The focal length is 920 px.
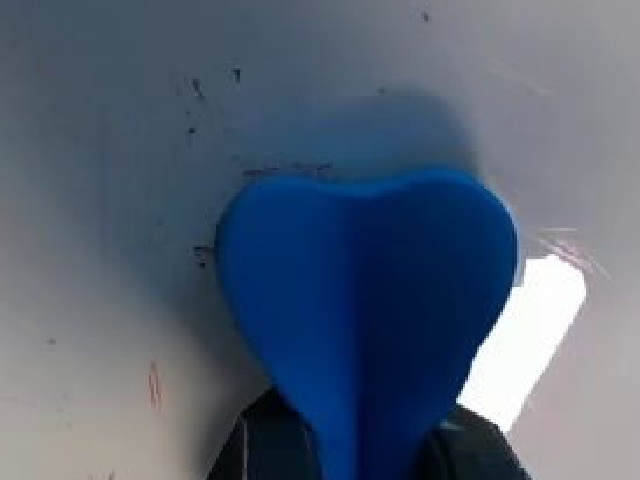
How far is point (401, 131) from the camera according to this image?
12.0cm

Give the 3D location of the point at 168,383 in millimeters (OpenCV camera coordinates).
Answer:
(-22, 21, 131)

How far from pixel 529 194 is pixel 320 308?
37 millimetres

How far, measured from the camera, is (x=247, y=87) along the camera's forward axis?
0.380 feet

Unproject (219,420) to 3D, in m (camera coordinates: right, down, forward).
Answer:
(-0.015, 0.027, 0.135)

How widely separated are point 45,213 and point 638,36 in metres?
0.078

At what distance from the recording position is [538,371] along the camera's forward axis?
0.137m

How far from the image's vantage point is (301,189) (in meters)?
0.105

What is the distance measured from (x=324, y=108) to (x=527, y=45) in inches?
1.02

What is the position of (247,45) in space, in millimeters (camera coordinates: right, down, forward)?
(-9, -23, 114)

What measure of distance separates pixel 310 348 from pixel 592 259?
4.7 centimetres

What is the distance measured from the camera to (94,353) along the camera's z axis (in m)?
0.128

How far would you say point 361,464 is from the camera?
0.108 meters

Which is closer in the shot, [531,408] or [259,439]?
[259,439]

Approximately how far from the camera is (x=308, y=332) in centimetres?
10.6

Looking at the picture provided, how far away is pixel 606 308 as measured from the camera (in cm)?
13.3

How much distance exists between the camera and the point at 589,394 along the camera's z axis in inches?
5.49

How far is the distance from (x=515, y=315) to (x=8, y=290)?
71mm

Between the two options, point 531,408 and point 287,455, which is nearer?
point 287,455

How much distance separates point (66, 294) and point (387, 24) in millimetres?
55
